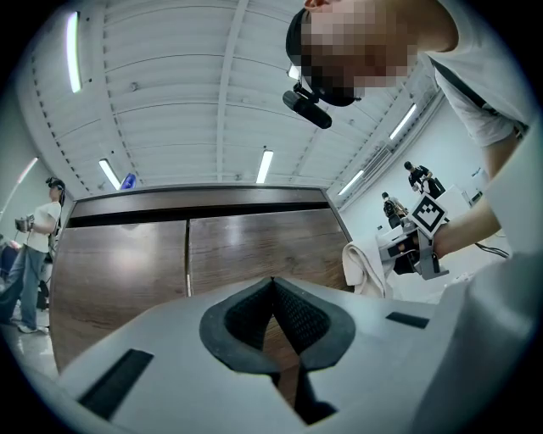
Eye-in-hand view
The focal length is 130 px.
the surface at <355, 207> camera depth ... 496.1 cm
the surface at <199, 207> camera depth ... 25.1 cm
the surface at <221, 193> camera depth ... 28.1 cm
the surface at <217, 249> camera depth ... 21.8 cm
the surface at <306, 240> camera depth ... 28.6 cm
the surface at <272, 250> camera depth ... 25.0 cm
